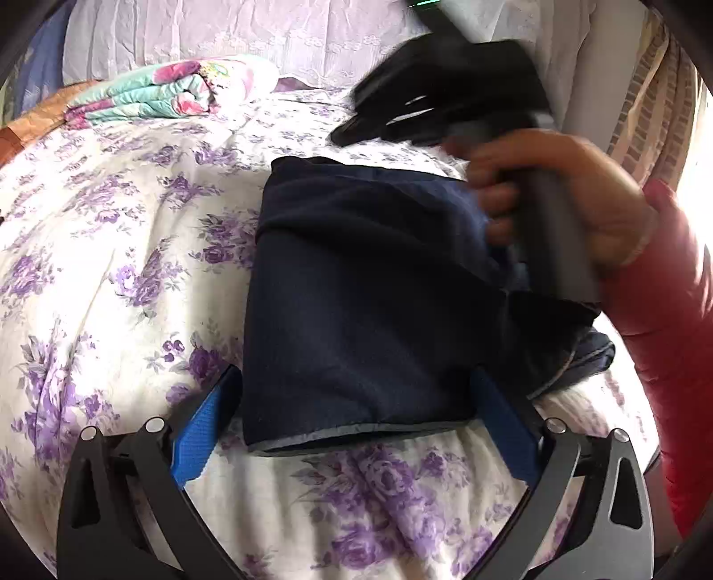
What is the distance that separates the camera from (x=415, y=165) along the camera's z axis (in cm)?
39.2

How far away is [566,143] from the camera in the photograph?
0.083m

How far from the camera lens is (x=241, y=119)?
1.220 ft

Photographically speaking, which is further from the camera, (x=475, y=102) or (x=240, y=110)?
(x=240, y=110)

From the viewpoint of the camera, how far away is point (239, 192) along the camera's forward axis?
0.662 ft

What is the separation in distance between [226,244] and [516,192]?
165 mm

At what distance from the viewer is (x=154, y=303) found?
0.108 metres

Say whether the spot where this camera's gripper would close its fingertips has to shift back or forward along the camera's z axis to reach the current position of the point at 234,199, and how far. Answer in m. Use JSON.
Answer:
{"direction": "forward", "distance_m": 0.062}

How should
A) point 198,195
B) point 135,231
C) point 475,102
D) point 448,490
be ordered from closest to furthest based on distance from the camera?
1. point 448,490
2. point 475,102
3. point 135,231
4. point 198,195

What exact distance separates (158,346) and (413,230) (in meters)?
0.139

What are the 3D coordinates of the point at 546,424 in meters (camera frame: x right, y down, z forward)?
(0.058, 0.040, 0.061)

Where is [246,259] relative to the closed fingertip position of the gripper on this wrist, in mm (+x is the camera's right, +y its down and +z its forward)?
(-63, -54, 20)

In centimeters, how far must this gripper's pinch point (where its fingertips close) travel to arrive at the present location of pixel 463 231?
10.2

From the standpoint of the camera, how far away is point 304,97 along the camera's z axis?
0.603 metres

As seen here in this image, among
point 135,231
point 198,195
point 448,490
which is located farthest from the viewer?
point 198,195

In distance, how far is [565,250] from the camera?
0.095 metres

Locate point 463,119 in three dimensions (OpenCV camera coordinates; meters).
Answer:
(0.059, -0.094, 0.118)

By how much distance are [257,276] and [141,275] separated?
2.93 inches

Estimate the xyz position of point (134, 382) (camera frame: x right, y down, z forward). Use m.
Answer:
(-0.088, 0.036, 0.080)

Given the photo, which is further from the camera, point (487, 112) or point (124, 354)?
point (487, 112)

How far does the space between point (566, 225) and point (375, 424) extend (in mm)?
115

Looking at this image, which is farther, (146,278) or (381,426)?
(146,278)

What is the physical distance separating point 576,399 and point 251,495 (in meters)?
0.188

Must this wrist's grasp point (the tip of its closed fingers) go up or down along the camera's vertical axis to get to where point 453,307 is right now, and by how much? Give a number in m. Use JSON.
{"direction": "up", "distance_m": 0.028}

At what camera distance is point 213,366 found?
0.098 metres

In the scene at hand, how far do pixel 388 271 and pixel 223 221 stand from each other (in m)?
0.122

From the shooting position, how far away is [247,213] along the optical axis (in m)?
0.183
